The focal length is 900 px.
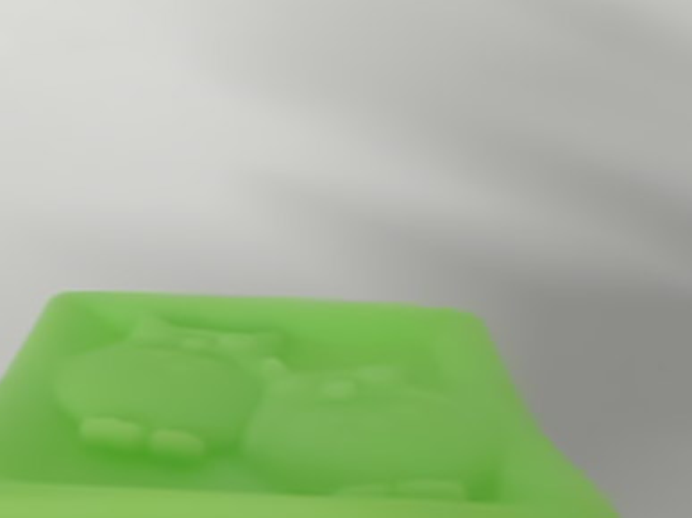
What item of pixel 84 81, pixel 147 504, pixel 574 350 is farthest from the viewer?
pixel 574 350

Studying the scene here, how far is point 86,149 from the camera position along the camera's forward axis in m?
0.232

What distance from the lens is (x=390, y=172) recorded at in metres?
0.240

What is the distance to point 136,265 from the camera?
0.787 feet

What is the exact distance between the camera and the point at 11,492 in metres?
0.069

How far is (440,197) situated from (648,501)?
0.360 feet

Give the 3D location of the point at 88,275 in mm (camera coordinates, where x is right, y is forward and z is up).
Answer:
(-69, 240, -4)

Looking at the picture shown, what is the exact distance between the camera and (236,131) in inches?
9.22

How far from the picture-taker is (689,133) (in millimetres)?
244

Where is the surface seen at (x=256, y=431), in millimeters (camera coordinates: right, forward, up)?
(-8, 82, -16)

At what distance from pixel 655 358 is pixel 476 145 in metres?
0.079

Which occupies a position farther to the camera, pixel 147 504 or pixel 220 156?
pixel 220 156

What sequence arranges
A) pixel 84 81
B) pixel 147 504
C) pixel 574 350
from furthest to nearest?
pixel 574 350, pixel 84 81, pixel 147 504

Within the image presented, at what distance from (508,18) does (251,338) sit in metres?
0.161

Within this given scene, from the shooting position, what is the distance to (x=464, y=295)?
0.818 ft

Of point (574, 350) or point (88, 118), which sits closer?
point (88, 118)

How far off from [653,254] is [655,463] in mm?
62

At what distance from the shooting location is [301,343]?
9.9 centimetres

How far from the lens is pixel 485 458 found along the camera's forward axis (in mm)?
82

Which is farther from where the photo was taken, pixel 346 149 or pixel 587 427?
pixel 587 427

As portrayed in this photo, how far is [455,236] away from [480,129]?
0.029 m

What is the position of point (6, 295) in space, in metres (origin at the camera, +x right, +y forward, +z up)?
(-0.092, 0.239, -0.010)

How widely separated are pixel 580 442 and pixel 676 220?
0.067m
